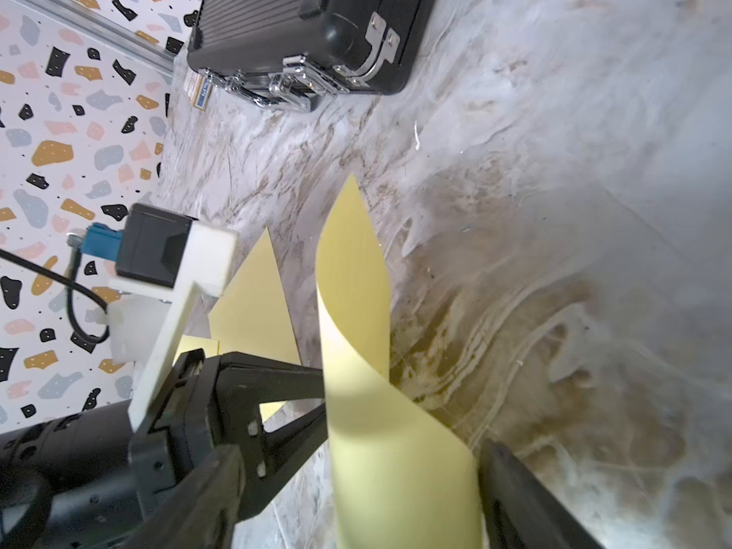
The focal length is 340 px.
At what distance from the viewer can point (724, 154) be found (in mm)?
111

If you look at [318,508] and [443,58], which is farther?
[318,508]

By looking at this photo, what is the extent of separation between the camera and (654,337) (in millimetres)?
118

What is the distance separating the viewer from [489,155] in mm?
169

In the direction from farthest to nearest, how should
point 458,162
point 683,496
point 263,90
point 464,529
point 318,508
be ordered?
point 263,90, point 318,508, point 458,162, point 683,496, point 464,529

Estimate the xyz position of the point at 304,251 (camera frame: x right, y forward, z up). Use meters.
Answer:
(-0.049, 0.272, 0.018)

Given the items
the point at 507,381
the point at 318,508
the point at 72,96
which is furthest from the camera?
the point at 72,96

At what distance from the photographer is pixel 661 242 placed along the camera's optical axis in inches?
4.69

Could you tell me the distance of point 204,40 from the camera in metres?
0.336

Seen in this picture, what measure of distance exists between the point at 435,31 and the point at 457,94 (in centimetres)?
4.8

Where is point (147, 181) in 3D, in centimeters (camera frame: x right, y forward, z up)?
(-45.4, 70.2, 18.1)

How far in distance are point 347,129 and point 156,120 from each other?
2.205 feet

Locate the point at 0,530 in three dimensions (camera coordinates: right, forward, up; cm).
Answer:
(-13.9, 13.0, -9.0)

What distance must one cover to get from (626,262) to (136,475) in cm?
19.4

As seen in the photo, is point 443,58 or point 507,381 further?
point 443,58

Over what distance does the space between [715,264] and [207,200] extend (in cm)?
47.0

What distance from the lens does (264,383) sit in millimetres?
171

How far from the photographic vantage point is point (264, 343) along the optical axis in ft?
0.978

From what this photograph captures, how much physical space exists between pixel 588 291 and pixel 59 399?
790mm

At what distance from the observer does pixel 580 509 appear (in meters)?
0.127

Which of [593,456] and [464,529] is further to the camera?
[593,456]

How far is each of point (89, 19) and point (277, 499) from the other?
0.841 m

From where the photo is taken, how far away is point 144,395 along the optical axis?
149 mm
